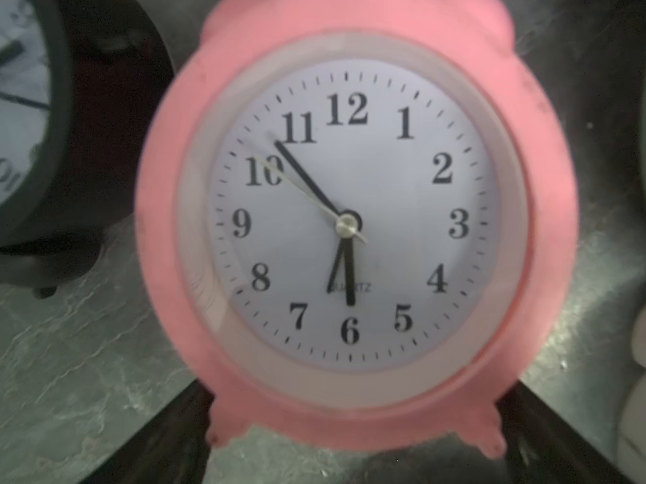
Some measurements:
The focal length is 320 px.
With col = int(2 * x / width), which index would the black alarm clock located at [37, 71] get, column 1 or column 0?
column 0
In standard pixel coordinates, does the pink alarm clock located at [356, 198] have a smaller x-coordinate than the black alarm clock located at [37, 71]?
no
